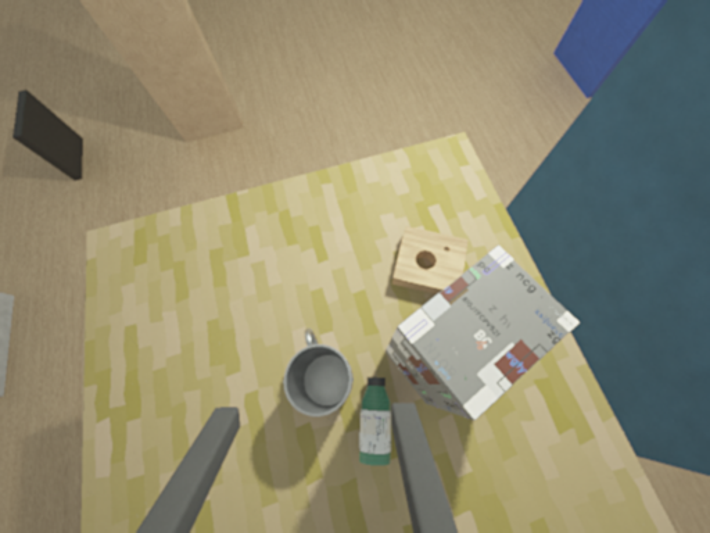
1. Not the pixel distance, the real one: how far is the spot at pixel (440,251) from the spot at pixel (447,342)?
11 in
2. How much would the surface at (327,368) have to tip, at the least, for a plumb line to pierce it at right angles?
0°
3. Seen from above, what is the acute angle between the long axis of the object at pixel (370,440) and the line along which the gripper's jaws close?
86°
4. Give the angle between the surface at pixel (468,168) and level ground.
0°
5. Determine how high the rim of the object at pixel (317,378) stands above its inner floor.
4 in
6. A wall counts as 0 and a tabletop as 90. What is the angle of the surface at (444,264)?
89°
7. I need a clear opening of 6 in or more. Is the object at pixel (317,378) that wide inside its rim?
No
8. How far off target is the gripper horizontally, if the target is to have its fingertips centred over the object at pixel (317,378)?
2 in
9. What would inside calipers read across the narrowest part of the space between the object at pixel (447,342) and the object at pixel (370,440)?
1 in
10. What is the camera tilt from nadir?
21°
